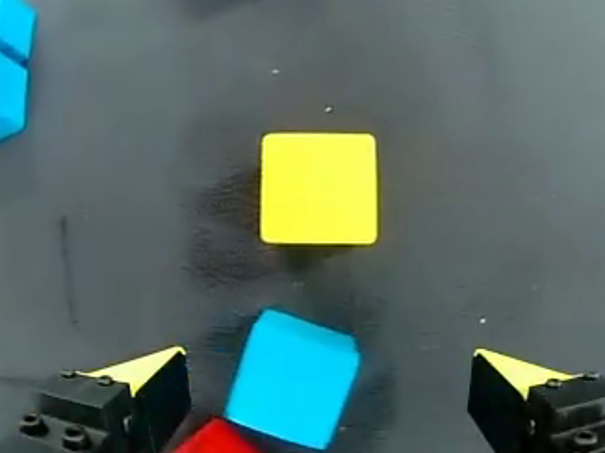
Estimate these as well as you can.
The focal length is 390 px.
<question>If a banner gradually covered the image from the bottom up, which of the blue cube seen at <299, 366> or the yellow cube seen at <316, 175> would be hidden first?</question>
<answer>the blue cube</answer>
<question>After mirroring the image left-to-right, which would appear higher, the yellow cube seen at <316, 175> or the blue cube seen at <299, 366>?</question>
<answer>the yellow cube</answer>
